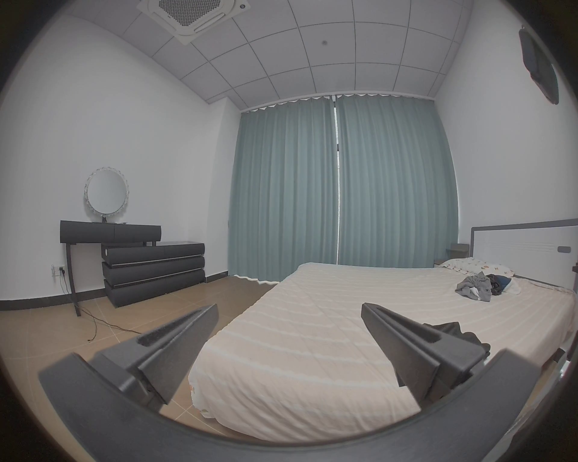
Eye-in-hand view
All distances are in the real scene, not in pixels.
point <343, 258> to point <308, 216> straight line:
0.7 metres
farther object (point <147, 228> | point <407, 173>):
Point <407, 173>
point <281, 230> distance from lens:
2.1 metres
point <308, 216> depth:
2.0 metres
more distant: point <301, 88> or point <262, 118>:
Point <262, 118>
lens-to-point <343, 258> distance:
1.9 metres
